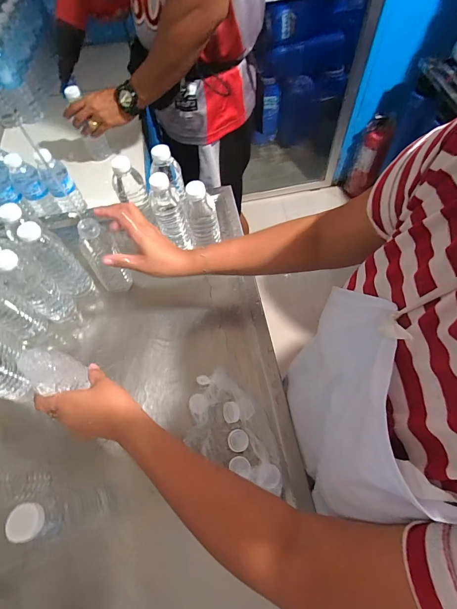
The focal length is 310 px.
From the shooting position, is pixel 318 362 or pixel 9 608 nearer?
pixel 318 362

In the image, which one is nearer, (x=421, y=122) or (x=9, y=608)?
(x=9, y=608)

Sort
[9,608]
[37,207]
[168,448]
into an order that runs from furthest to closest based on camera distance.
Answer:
1. [37,207]
2. [9,608]
3. [168,448]

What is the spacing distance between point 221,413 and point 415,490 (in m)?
0.341

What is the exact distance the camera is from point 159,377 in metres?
0.539

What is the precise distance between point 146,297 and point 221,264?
227 millimetres

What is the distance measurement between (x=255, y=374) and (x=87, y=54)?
1.307 meters

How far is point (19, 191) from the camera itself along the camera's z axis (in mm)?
672

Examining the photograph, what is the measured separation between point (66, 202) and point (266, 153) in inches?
71.16

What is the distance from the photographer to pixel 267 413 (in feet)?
1.634

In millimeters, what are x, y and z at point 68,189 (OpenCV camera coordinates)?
(-344, -249, 675)

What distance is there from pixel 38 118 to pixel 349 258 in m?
1.026

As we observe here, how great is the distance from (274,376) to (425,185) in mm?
353

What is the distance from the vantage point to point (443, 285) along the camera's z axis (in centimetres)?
22.7

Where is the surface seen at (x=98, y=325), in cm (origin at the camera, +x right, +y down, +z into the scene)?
(-24.2, 3.9, 58.2)

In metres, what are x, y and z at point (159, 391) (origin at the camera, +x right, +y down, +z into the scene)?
(-0.116, 0.147, 0.529)

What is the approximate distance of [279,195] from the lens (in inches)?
73.94

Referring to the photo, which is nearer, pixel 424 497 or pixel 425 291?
pixel 424 497

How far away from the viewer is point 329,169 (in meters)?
1.840

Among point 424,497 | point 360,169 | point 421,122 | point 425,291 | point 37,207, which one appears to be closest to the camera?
point 424,497

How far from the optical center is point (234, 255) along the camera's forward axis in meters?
0.480

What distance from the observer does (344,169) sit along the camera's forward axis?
1816 millimetres

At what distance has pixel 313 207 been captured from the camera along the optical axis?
1.942 meters
